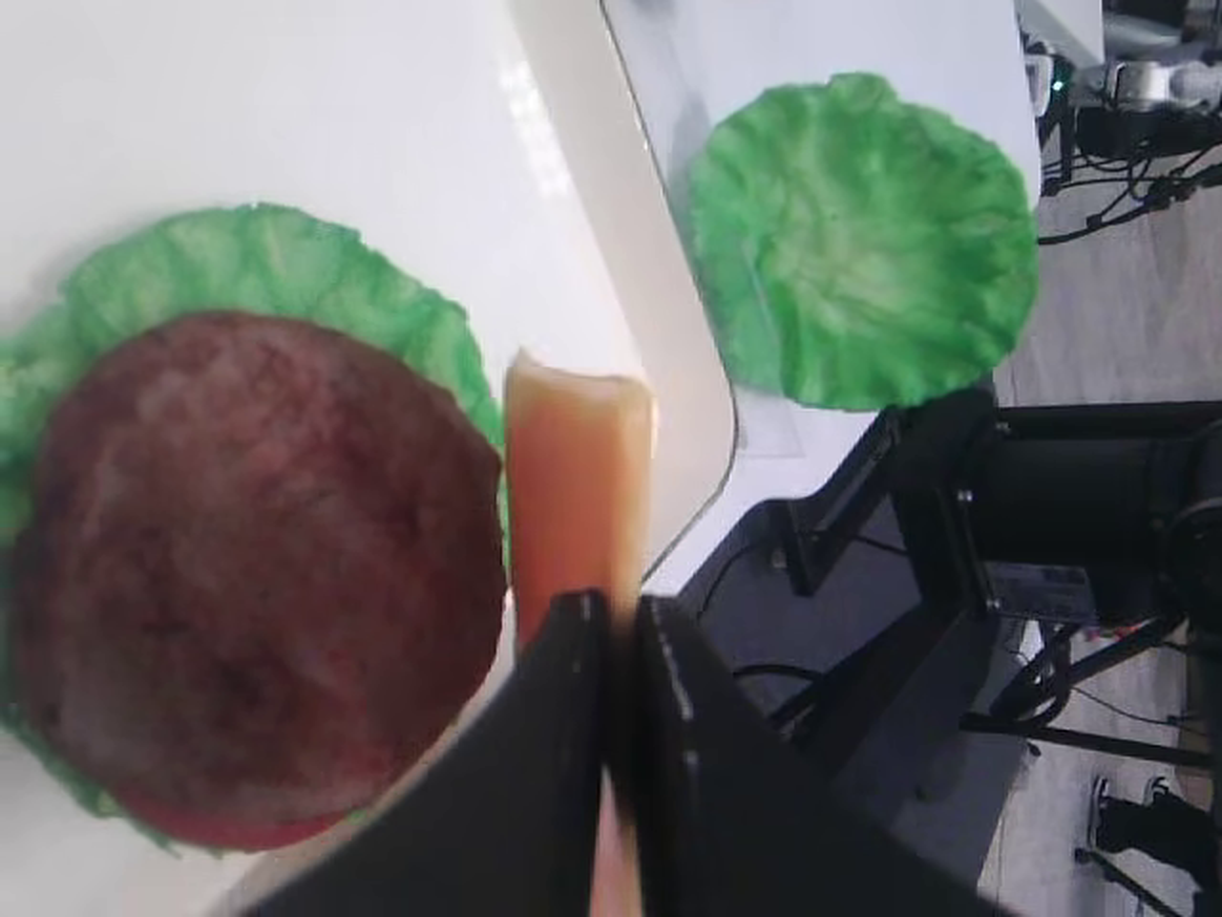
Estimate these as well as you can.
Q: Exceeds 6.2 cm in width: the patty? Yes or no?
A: yes
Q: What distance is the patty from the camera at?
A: approximately 15.6 cm
